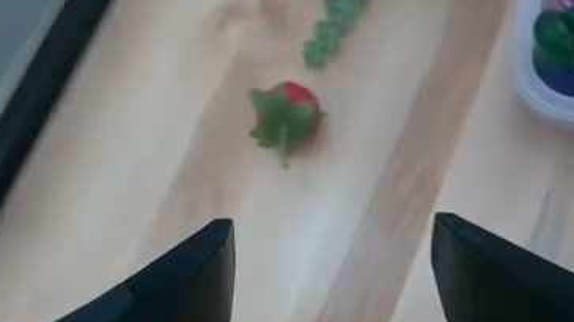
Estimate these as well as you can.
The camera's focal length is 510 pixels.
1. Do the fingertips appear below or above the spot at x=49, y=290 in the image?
above
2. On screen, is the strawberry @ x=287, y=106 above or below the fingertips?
above
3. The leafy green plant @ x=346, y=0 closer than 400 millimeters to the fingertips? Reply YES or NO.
YES
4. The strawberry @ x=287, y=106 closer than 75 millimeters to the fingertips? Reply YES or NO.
NO
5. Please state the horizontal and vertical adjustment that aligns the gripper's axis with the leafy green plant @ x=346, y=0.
23 millimeters to the right, 37 millimeters up
